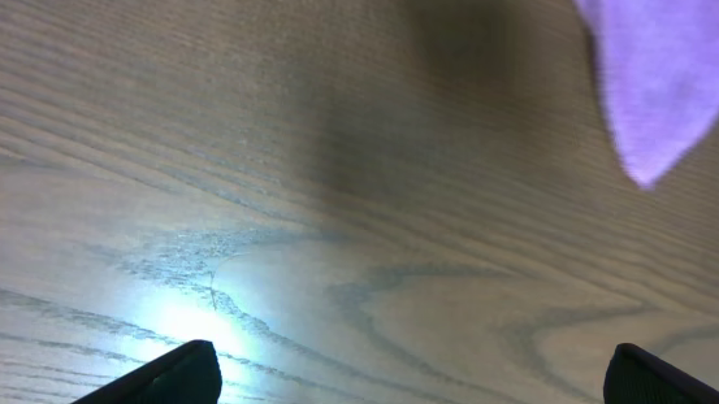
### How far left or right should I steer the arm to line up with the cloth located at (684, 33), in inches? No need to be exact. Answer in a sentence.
Measured sideways from the fingers, the position of the cloth located at (684, 33) is 7 inches right.

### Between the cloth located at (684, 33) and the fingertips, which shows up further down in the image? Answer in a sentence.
The fingertips are further down in the image.

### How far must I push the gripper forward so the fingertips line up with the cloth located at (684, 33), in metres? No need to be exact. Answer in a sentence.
The fingertips would draw level with the cloth located at (684, 33) after a forward move of 0.24 metres.

